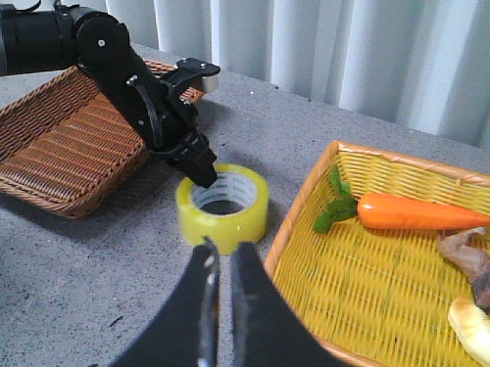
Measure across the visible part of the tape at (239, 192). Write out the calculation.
Physical span: about 10.3 cm
Edge pixels: (177, 208), (267, 208)
Span in pixels = 267 - 177 = 90 px
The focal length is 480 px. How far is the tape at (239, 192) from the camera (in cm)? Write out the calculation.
Depth = focal length * physical span / span in pixels = 480 * 10.3 / 90 = 54.9 cm
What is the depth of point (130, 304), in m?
0.508
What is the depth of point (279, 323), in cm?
7.8
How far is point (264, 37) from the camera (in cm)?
87.1
